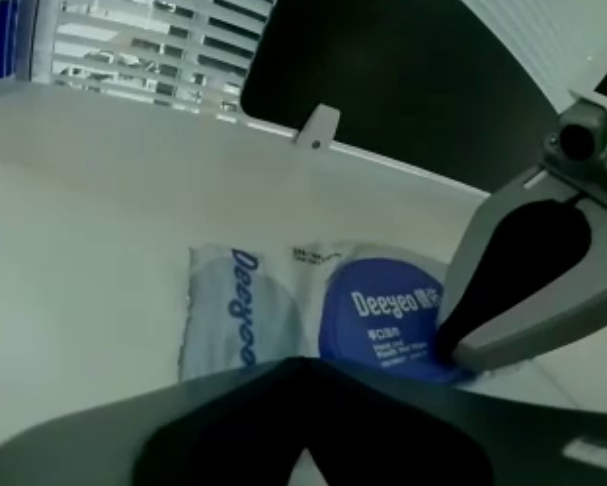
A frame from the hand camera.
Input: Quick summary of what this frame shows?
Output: A wrist-camera view of a white and blue Deeyeo wipes packet lying on a pale surface, with gripper parts in the foreground and at right and a slatted panel behind.
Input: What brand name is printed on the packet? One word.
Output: Deeyeo
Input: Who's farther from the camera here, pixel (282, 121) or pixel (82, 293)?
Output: pixel (282, 121)
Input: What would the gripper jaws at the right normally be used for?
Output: Grasping and holding objects
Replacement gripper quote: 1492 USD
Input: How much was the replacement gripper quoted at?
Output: 1492 USD
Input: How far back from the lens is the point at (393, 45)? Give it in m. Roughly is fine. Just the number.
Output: 0.28
